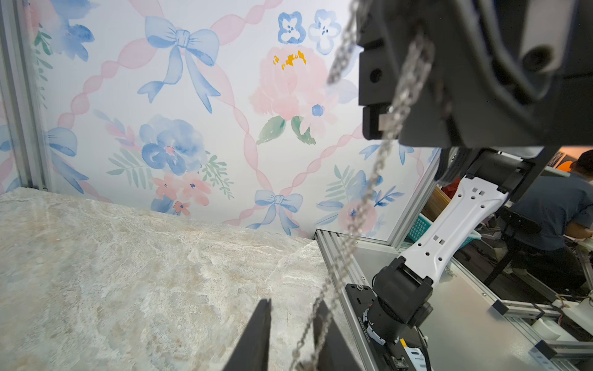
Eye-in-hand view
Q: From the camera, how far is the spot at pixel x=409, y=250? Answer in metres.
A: 0.368 m
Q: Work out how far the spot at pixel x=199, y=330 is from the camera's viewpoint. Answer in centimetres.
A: 31.6 cm
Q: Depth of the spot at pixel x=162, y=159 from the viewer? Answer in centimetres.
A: 51.5 cm
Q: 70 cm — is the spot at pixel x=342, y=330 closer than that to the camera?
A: yep
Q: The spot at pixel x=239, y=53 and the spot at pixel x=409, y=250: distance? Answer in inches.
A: 19.8 in
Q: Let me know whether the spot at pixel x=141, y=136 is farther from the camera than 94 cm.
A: nope
